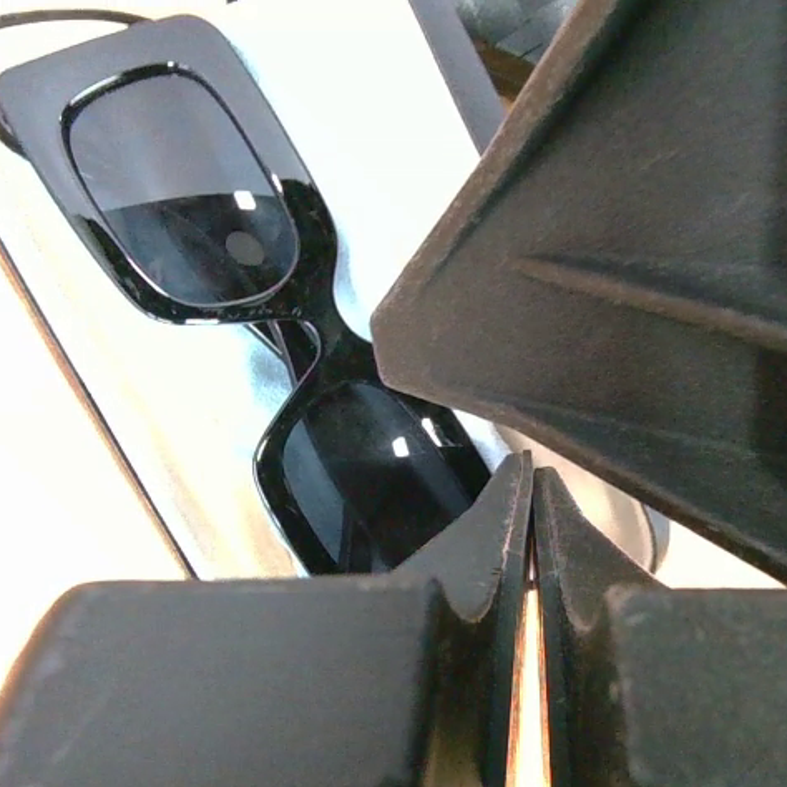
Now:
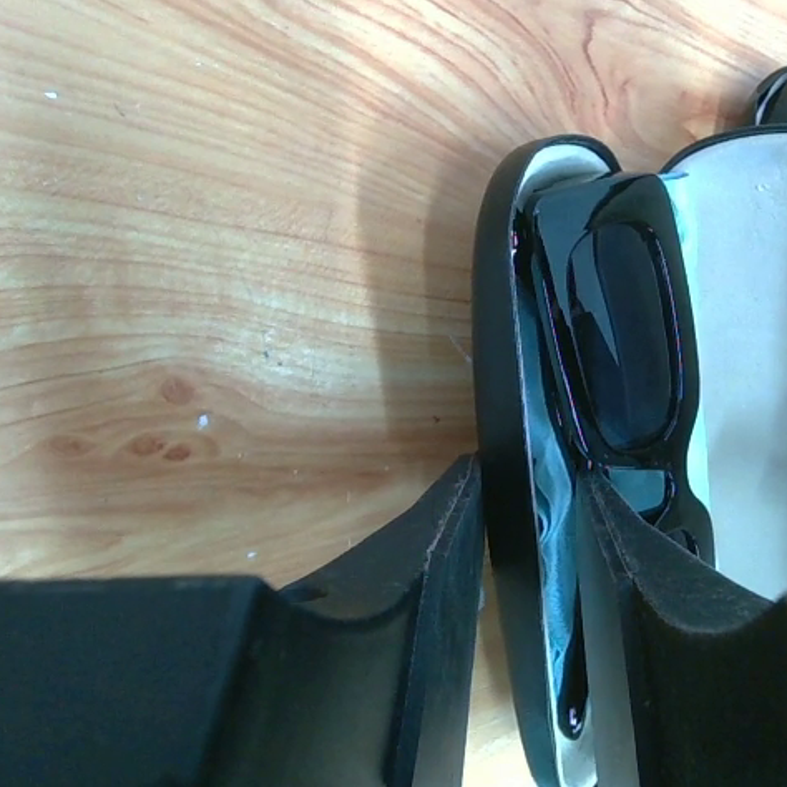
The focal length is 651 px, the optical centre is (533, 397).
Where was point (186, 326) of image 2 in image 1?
out of view
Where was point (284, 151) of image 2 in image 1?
out of view
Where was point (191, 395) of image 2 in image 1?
out of view
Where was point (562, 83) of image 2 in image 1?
out of view
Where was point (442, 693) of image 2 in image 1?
on the gripper
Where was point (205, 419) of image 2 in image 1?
out of view
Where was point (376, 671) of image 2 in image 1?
on the gripper
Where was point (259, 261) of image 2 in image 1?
out of view
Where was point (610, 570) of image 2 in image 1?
on the gripper
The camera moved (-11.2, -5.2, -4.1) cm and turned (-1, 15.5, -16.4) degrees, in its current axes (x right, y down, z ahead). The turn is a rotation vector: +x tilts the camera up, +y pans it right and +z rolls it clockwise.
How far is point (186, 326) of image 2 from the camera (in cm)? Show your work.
In image 1: out of view, so can't triangulate
Depth ≈ 11.6 cm
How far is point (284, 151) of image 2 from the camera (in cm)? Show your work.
In image 1: out of view, so can't triangulate
Depth ≈ 12.3 cm
